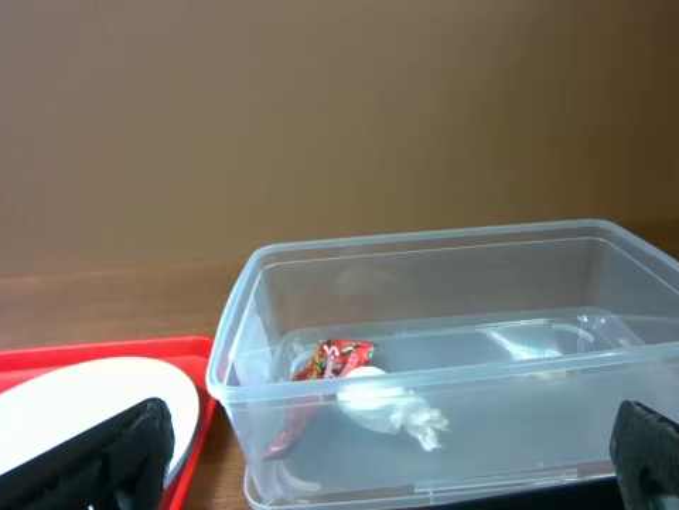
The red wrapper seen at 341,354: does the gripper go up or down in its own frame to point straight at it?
down

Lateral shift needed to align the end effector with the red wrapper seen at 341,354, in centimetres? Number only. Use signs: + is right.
-4.4

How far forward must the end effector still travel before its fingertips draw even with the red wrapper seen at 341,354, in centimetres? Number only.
24.8

